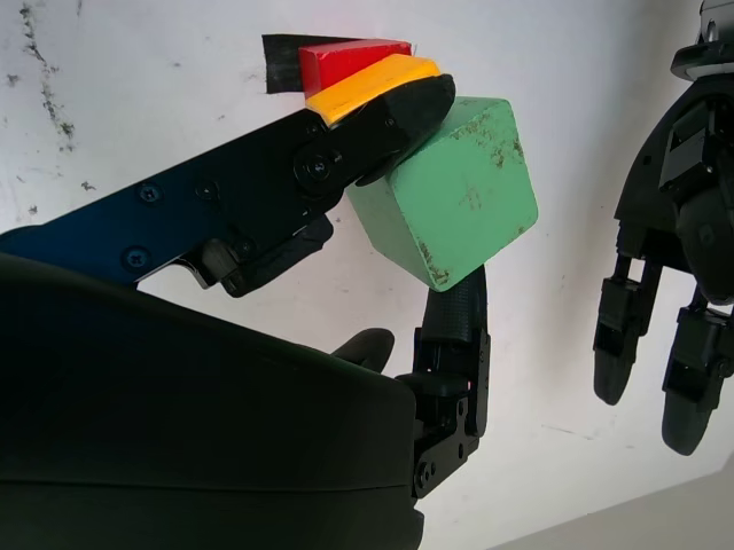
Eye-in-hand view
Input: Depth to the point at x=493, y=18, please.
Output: 27.2 centimeters
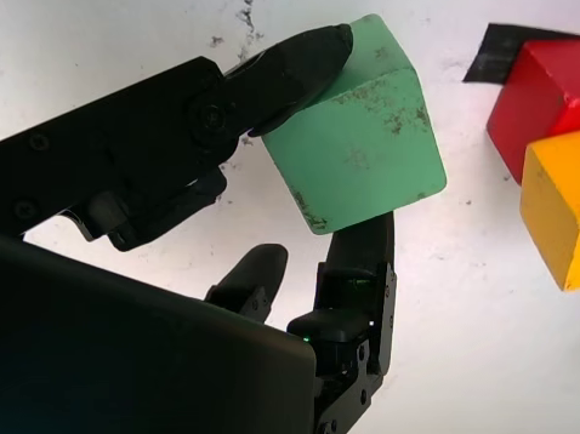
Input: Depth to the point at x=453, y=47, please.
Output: 21.9 centimeters
